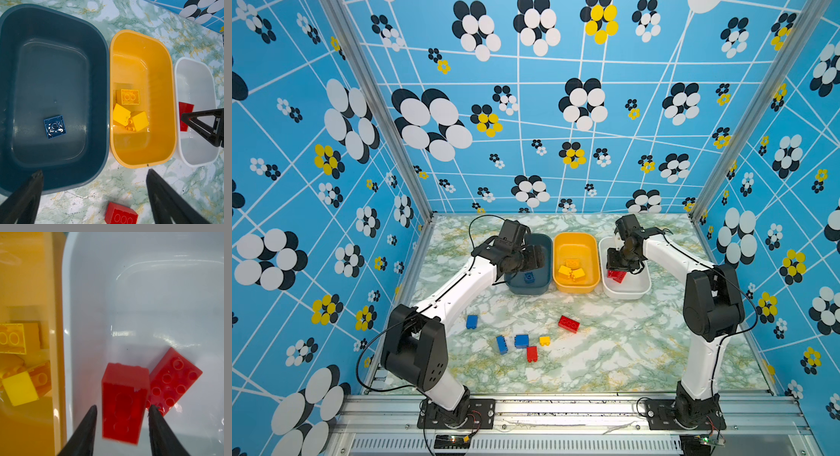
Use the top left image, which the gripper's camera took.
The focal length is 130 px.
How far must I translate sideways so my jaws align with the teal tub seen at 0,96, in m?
Left: 0.125 metres
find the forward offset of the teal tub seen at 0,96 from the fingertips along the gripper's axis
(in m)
0.096 metres
